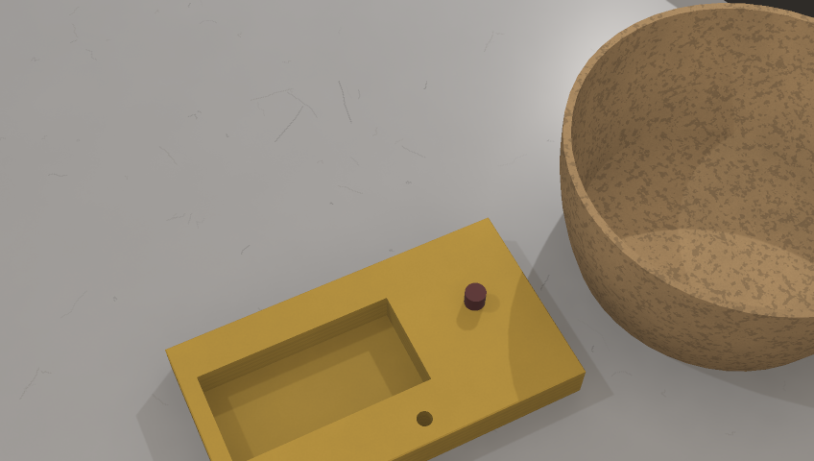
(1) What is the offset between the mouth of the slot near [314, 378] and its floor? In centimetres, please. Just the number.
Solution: 1.6
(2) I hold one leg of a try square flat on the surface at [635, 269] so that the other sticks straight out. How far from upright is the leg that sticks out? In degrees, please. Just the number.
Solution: 89
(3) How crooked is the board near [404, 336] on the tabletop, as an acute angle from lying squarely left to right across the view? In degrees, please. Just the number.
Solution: 26
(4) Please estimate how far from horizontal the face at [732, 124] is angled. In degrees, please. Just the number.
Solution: 72
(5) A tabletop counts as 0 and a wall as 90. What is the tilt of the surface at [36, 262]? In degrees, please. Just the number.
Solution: 0
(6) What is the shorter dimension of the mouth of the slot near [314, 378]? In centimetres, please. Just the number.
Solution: 4.4
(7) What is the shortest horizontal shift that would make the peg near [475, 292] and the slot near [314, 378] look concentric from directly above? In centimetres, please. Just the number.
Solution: 8.0
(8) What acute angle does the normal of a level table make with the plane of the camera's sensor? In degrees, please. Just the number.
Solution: 57
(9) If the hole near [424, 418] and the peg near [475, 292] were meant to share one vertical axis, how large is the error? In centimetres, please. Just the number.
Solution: 6.1
